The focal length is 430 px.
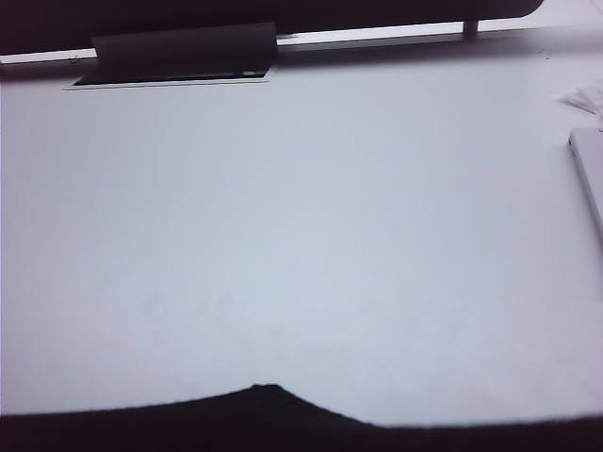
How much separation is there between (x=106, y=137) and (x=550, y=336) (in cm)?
59.9

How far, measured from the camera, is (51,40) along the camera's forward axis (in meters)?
0.903

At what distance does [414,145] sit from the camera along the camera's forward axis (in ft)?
1.657

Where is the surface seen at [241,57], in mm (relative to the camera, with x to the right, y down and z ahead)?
(-124, -317, 816)

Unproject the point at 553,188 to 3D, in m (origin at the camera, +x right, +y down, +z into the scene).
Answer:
(0.236, -0.034, 0.412)

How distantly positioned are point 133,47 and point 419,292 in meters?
0.784

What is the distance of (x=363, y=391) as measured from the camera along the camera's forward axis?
0.278 metres

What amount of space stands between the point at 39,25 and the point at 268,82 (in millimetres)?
538

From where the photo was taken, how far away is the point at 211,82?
0.750 metres

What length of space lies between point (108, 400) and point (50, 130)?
20.96 inches

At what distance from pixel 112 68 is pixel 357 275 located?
2.493ft

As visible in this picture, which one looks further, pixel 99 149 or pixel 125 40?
pixel 125 40

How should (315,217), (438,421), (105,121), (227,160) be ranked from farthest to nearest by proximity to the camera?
(105,121) > (227,160) > (315,217) > (438,421)

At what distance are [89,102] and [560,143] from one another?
0.719 m

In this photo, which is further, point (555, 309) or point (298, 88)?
point (298, 88)

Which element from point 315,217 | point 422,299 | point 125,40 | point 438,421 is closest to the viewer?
point 438,421

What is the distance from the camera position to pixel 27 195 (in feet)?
1.712

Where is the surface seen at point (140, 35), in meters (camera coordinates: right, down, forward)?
(-0.322, -0.368, 0.835)

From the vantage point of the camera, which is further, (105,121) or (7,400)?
(105,121)

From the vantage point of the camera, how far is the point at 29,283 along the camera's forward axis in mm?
395

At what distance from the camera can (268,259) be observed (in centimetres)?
38.4

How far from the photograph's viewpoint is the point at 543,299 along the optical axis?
1.037 feet

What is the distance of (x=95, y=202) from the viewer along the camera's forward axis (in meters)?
0.490
